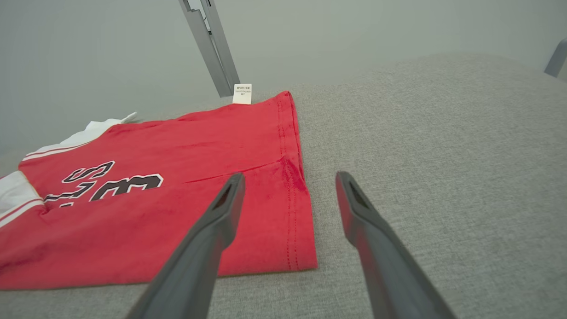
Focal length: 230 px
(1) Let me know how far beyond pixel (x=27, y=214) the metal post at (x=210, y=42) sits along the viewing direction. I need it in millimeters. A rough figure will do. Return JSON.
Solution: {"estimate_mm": 376}
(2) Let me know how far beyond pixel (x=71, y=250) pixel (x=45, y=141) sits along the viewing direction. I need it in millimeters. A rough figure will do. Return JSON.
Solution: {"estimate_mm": 581}
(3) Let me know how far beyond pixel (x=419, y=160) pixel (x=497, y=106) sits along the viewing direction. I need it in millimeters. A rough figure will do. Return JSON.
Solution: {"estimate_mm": 37}
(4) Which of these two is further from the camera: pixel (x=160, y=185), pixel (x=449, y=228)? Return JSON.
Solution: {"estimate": "pixel (x=160, y=185)"}
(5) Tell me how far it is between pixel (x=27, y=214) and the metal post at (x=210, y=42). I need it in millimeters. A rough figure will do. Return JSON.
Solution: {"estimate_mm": 526}
